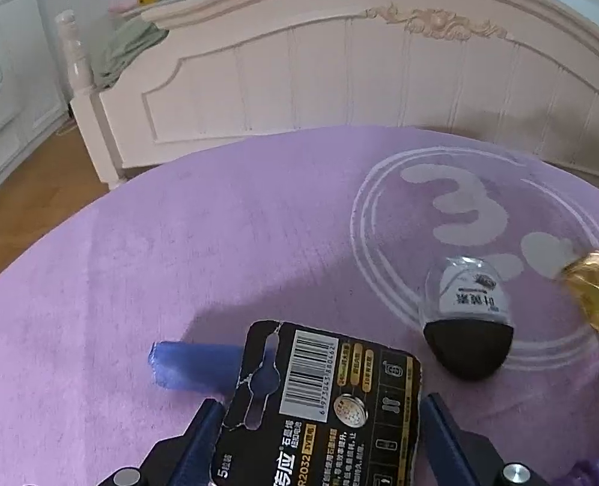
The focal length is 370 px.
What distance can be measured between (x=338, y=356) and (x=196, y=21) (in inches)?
35.34

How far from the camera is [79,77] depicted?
0.839 m

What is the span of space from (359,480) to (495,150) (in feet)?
0.755

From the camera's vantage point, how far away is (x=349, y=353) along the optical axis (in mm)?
122

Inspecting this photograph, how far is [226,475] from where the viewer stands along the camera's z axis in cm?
9.3

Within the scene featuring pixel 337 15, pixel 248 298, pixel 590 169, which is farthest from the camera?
pixel 590 169

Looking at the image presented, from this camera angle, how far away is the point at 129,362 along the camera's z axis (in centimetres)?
13.4

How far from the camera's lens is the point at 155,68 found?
0.851m

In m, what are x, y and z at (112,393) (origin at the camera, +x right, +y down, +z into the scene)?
(-0.075, 0.056, 0.124)

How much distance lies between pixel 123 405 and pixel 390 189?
0.169m

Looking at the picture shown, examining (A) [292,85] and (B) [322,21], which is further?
(A) [292,85]

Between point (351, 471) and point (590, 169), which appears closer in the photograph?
point (351, 471)

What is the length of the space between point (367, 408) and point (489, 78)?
924mm

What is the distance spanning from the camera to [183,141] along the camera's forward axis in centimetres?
102.5

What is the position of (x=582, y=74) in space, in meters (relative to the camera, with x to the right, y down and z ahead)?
(0.699, -0.483, 0.674)

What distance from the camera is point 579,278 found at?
14.3 centimetres

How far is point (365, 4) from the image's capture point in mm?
701

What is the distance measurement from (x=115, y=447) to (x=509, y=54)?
38.89 inches

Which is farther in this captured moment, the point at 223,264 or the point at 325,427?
the point at 223,264

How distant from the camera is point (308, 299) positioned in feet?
0.502

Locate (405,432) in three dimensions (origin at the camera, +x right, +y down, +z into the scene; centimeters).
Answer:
(3.5, 6.1, 10.5)

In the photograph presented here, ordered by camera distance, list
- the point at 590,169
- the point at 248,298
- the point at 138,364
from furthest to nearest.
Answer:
the point at 590,169 → the point at 248,298 → the point at 138,364

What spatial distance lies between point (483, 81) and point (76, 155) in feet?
5.728
